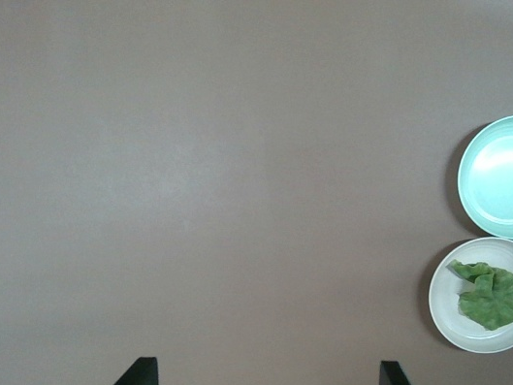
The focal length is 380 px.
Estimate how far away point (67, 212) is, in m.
0.641
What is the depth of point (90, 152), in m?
0.629
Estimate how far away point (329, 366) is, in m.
0.663
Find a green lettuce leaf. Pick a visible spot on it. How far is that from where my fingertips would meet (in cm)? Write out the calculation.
Where the fingertips would meet: pixel (269, 379), depth ≈ 16.4 cm
Green lettuce leaf: pixel (496, 304), depth ≈ 63.4 cm
Forward = object depth - fingertip depth = 63.4 - 16.4 = 47.0 cm
Right of the fingertips ≈ 35.5 cm
Down from the fingertips ≈ 5.3 cm
Straight-line distance = √(forward² + right² + down²) = √(47.0² + 35.5² + 5.3²) = 59.1 cm
